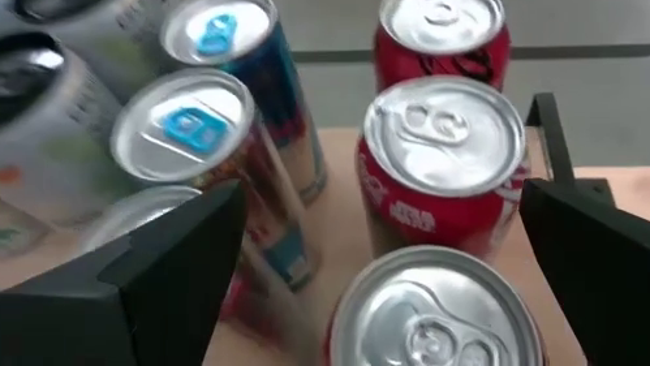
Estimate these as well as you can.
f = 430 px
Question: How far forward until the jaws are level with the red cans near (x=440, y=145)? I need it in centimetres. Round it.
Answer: 4 centimetres

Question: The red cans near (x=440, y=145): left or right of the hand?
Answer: right

